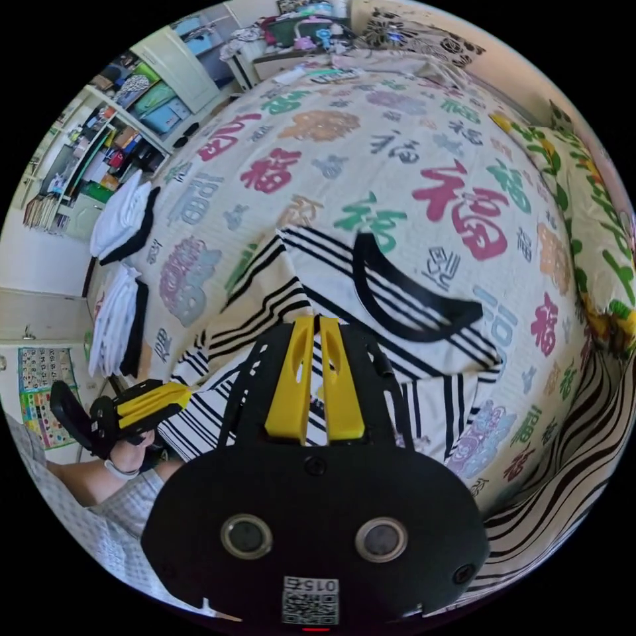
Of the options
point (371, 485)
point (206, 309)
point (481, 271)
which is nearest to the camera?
point (371, 485)

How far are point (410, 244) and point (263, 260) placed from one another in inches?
10.72

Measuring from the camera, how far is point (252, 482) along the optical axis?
0.129 feet

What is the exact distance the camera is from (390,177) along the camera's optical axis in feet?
0.997

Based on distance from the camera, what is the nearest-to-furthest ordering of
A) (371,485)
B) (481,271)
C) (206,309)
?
(371,485), (481,271), (206,309)

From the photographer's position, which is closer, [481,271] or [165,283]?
[481,271]

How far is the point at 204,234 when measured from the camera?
0.371m

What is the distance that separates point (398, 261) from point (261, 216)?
290mm

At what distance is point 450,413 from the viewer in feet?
0.911

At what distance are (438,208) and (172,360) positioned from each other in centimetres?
69.6

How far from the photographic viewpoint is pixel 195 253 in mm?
373

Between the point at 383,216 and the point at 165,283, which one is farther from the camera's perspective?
the point at 165,283

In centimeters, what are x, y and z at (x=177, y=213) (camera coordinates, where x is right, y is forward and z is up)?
(-41.4, 39.2, 32.0)

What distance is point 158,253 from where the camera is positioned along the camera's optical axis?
0.398m

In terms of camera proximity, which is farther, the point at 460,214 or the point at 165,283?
the point at 165,283

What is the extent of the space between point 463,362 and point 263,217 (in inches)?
19.18

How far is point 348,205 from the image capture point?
1.037 feet

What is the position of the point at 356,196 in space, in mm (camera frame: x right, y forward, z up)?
(73, 314, 250)

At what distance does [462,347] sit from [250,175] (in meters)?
0.598

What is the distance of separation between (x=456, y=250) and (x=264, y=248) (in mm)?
370

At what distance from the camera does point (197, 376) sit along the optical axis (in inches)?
14.13

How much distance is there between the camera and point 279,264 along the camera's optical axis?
31.2 centimetres

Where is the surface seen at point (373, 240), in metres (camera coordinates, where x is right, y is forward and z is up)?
(0.096, 0.307, 0.150)
